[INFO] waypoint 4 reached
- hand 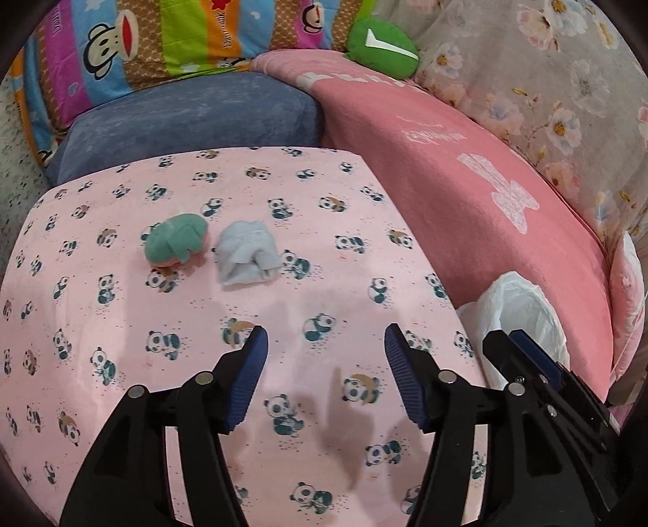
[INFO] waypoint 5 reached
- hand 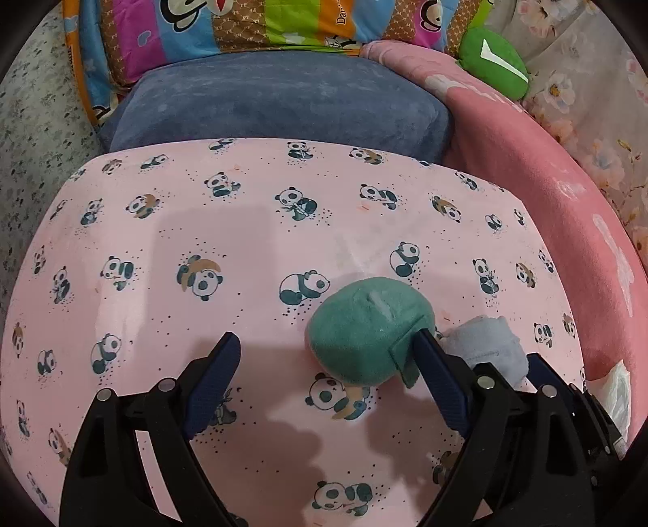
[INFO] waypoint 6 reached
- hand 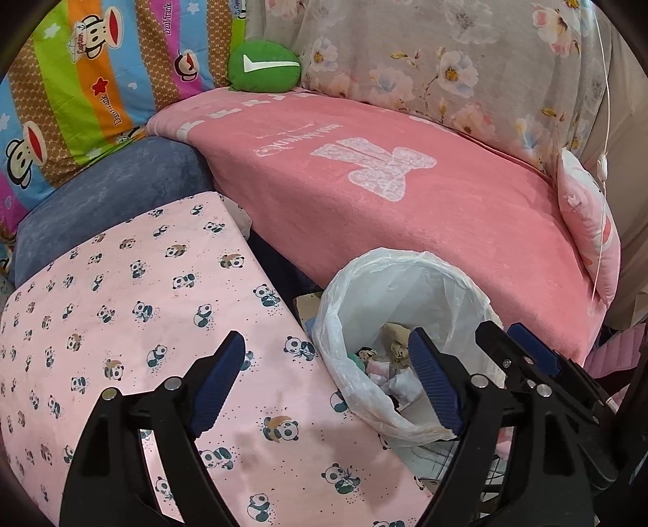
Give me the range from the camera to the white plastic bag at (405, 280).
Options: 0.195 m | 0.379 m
0.379 m

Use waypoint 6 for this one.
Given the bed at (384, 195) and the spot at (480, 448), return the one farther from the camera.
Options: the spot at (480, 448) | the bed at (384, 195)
the bed at (384, 195)

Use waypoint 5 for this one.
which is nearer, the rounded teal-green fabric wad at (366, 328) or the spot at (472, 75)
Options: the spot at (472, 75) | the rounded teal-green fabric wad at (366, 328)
the rounded teal-green fabric wad at (366, 328)

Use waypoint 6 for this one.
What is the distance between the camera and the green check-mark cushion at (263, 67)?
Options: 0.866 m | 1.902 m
0.866 m

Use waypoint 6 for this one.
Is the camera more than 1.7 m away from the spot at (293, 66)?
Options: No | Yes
No

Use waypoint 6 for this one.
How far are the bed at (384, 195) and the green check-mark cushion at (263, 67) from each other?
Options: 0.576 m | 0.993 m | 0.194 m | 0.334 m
0.993 m

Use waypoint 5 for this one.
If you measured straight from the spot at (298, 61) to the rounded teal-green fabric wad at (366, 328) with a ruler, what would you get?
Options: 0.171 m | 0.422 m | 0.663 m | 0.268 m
0.663 m

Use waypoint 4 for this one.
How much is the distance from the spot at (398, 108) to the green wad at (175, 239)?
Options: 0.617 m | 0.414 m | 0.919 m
0.617 m

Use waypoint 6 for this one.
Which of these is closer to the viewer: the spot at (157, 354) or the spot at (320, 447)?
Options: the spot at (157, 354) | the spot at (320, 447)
the spot at (320, 447)

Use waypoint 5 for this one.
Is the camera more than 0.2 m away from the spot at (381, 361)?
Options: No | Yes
No

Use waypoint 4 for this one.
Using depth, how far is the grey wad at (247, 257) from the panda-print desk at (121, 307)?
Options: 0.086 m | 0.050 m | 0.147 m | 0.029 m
0.147 m

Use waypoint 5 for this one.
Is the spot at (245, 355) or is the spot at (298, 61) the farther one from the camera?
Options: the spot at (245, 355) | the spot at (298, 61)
the spot at (298, 61)

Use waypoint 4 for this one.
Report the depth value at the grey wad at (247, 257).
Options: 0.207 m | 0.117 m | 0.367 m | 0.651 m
0.207 m

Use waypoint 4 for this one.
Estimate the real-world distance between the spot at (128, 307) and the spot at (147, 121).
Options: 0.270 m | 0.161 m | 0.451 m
0.451 m

